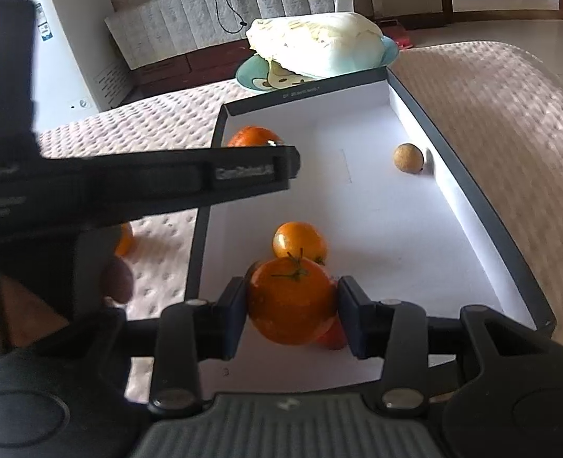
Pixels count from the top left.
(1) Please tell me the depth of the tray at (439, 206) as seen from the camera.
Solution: About 26.2 centimetres
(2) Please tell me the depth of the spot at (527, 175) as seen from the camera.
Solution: About 25.9 centimetres
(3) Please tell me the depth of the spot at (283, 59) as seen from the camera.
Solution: About 44.7 centimetres
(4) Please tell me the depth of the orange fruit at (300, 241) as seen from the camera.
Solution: About 23.2 centimetres
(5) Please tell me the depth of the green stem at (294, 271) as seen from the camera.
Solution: About 13.0 centimetres
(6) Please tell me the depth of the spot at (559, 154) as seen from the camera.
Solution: About 26.2 centimetres
